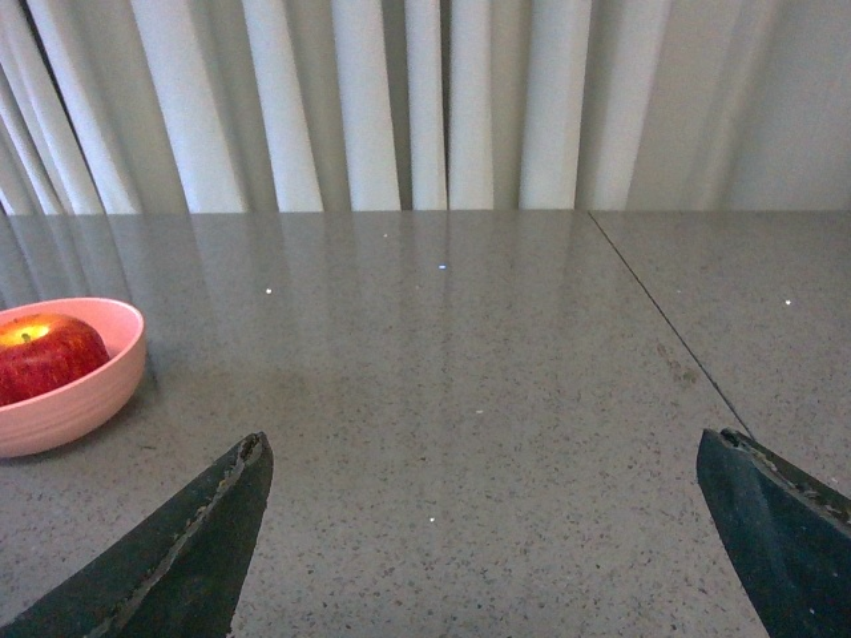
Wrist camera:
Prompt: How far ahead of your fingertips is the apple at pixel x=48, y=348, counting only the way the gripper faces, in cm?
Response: 17.9cm forward.

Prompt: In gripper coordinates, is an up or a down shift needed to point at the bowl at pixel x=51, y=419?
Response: For pointing at the bowl at pixel x=51, y=419, the required vertical shift in gripper coordinates is down.

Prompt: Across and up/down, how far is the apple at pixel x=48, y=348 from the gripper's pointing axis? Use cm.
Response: The alignment correction needed for the apple at pixel x=48, y=348 in the end effector's frame is 22.6cm left and 9.4cm down.

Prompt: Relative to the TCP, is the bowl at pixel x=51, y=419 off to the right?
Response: nope

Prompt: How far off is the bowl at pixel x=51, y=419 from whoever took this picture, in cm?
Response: It's roughly 27.8cm from the lens.

